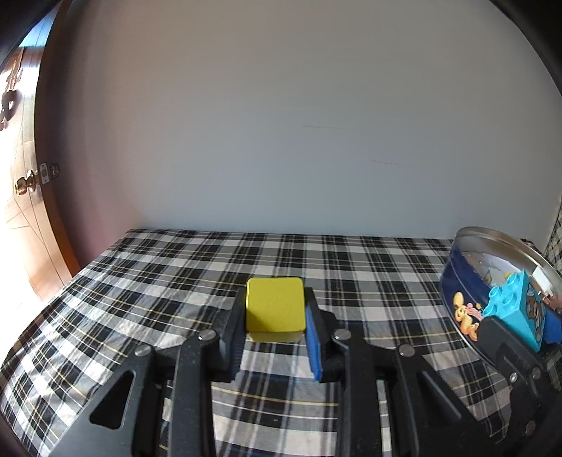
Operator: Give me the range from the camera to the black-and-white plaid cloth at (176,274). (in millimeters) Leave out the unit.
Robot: 284
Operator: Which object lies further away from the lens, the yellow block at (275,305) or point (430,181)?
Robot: point (430,181)
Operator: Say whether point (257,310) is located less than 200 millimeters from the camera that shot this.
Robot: yes
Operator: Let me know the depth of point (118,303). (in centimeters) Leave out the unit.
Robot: 22.3
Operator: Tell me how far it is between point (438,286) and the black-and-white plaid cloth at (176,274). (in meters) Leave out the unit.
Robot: 0.373
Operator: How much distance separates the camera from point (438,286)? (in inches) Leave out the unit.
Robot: 9.1
